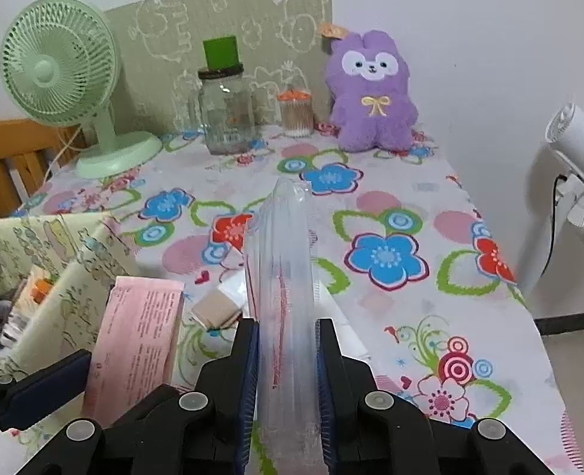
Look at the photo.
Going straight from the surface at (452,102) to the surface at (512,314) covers 50.6cm.
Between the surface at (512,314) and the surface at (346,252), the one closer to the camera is the surface at (512,314).
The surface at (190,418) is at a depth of 7.2cm.
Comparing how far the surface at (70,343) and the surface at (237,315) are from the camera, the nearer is the surface at (70,343).
